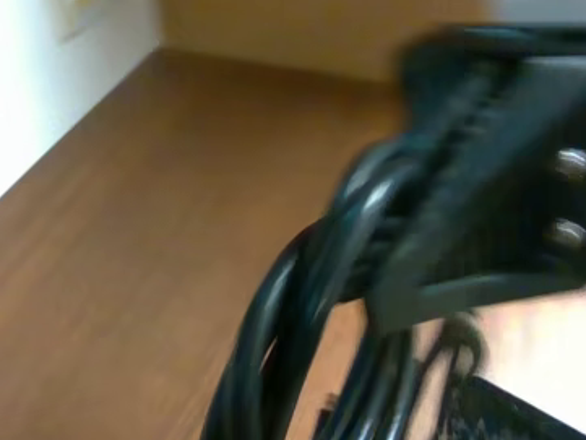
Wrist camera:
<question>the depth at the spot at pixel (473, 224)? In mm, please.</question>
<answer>136 millimetres</answer>
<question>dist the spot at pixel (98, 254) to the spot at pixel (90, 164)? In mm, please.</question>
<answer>177 millimetres</answer>
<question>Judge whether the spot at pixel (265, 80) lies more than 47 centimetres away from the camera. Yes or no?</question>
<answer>yes</answer>
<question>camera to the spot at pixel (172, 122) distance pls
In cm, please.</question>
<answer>80.9 centimetres</answer>
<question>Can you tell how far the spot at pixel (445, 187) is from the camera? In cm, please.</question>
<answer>13.1 centimetres</answer>
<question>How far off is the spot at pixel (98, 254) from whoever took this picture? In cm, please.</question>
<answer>62.2 centimetres</answer>
